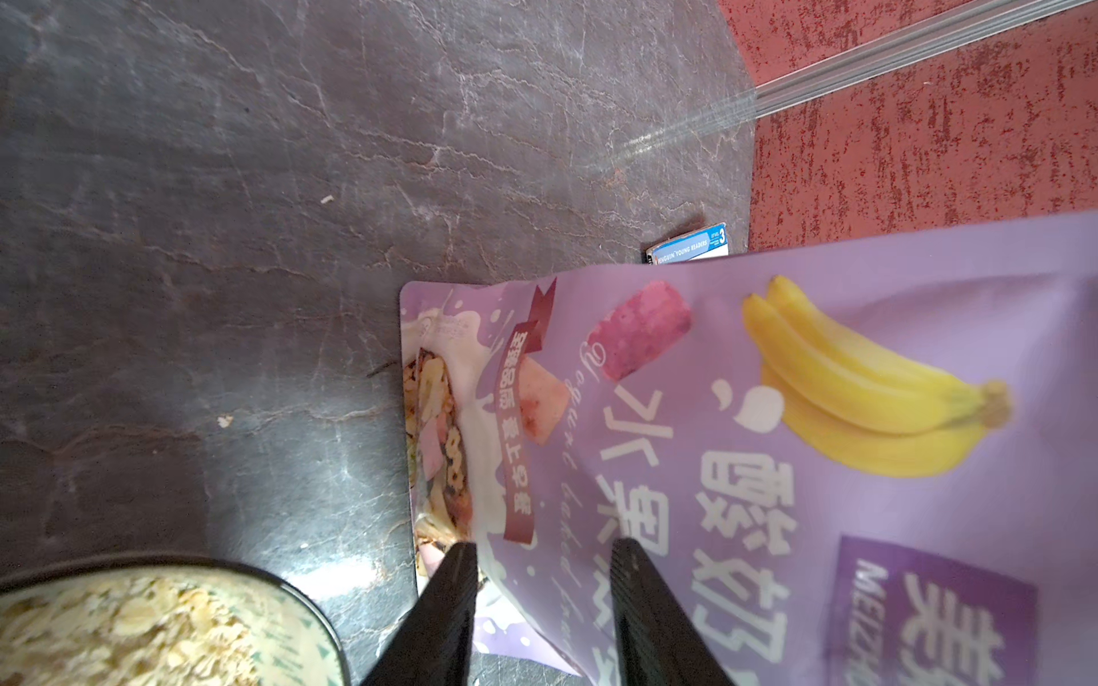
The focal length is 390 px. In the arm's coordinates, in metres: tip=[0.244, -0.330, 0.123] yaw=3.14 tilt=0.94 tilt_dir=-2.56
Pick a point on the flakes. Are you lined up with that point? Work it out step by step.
Flakes: at (119, 629)
Where the gripper would land if lowered vertically: (353, 463)
Offset right in the picture: about -0.070 m
Offset up in the picture: about -0.015 m
Picture right, in the arm's axes = (cos(yaw), sin(yaw)) = (cos(3.14), sin(3.14)) = (-1.000, 0.002)
Picture up, in the arm's axes = (-sin(yaw), cos(yaw)) = (-0.002, -1.000)
Move = offset right * picture right + offset up * picture up = -0.070 * (-1.000, 0.002) + (-0.015) * (-0.002, -1.000) = (0.070, 0.015) m
New position = tip + move = (0.244, -0.330) + (0.070, 0.015) = (0.314, -0.315) m
Distance to move = sqrt(0.070^2 + 0.015^2) = 0.072 m
Lined up (within 0.02 m)? 0.072 >= 0.02, so no
